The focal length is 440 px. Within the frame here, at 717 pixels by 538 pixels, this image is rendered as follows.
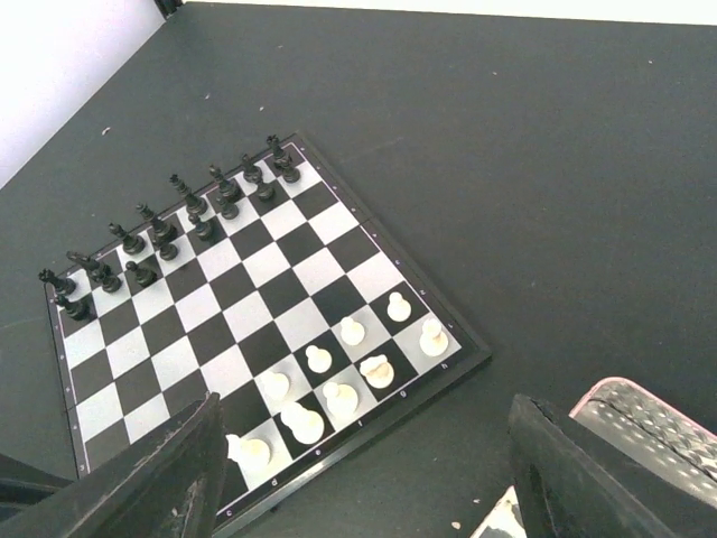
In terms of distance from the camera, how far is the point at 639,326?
0.279m

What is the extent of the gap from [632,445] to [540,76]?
0.332 m

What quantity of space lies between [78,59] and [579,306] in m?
0.723

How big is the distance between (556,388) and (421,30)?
417 millimetres

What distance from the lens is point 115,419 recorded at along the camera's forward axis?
12.17 inches

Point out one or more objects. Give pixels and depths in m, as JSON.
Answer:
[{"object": "tabletop", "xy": [528, 146], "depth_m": 0.375}, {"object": "pink tin", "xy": [644, 427], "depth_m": 0.246}]

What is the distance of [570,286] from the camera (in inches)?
11.91

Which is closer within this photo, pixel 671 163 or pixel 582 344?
pixel 582 344

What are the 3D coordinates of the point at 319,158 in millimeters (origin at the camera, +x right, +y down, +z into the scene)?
(-31, -102, 401)

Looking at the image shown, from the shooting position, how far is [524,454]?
0.086 m

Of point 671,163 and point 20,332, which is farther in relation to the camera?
point 20,332

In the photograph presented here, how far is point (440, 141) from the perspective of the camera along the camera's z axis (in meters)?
0.400

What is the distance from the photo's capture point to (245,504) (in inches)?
10.27

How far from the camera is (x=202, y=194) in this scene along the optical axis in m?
0.412

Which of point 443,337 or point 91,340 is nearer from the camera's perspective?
point 443,337

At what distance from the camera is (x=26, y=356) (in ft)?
1.235

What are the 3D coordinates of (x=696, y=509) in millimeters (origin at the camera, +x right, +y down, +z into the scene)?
(41, 29, 52)

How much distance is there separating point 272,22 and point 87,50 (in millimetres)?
287
